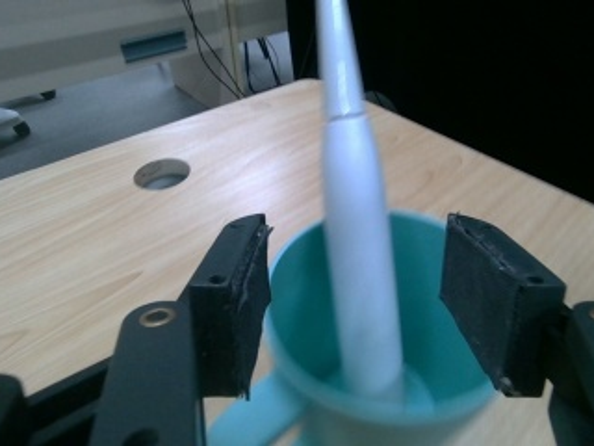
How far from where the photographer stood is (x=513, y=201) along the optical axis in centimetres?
32.0

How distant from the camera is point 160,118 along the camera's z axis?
1.607 m

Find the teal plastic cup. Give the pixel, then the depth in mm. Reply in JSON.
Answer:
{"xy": [301, 279], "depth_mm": 165}

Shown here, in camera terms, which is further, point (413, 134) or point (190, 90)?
point (190, 90)

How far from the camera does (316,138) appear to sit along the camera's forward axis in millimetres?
402

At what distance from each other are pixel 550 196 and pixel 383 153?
146 millimetres

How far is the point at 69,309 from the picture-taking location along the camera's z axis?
0.256 m

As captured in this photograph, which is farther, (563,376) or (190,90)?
(190,90)

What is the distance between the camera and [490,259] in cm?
7.8

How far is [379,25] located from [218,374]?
3.780 feet

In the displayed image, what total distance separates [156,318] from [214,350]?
13 millimetres

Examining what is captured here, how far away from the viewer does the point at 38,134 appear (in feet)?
5.026

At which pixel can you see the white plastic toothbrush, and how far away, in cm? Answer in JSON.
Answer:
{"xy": [357, 251], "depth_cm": 14.8}

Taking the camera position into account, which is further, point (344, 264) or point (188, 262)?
point (188, 262)

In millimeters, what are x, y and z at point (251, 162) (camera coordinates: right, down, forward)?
(-41, -55, 371)

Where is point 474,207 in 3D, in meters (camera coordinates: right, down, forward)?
(0.142, -0.013, 0.317)

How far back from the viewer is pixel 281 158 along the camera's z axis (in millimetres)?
375

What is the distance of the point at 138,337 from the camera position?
6.3 centimetres

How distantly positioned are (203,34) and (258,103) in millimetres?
973
